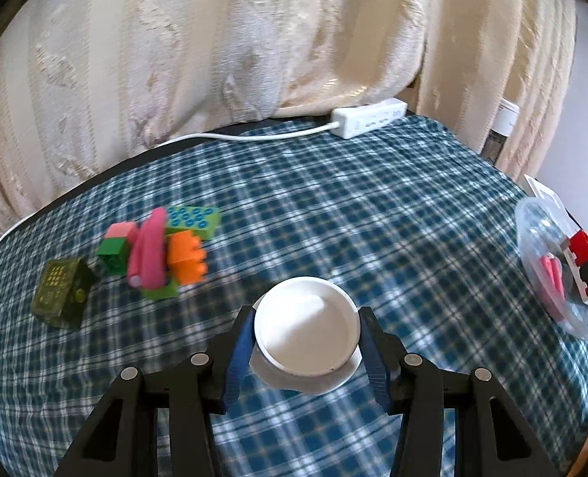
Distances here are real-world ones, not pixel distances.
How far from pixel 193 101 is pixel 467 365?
44.9 cm

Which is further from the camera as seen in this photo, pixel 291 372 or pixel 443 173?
pixel 443 173

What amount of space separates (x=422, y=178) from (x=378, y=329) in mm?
266

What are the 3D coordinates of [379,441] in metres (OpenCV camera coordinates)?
(0.052, 0.128, 0.110)

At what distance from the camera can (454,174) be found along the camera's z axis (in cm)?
30.6

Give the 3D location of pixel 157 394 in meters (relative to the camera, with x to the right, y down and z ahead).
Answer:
(-0.046, 0.051, 0.061)

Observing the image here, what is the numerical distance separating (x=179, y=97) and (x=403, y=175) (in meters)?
0.338

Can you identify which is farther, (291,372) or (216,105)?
(216,105)

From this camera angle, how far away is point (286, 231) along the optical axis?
230mm

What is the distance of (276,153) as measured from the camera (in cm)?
32.4

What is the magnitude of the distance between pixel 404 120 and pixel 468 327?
0.397 m

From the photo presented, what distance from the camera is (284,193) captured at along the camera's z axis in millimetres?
268

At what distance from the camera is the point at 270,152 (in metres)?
0.330

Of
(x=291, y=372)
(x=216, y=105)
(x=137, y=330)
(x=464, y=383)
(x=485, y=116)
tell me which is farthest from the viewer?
(x=485, y=116)

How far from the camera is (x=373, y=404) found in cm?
12.8

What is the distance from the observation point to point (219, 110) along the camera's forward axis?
349 millimetres

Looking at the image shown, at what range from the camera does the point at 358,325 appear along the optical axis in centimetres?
10.8

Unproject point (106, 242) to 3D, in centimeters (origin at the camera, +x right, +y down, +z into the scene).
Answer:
(-17.6, 0.1, 18.4)

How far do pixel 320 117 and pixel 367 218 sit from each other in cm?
25.6

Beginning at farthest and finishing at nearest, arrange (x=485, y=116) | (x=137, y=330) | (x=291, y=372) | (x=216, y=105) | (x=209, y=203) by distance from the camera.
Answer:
(x=485, y=116)
(x=216, y=105)
(x=209, y=203)
(x=137, y=330)
(x=291, y=372)

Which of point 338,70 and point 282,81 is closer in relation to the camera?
point 282,81

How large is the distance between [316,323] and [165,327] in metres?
0.125

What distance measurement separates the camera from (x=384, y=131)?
1.284ft
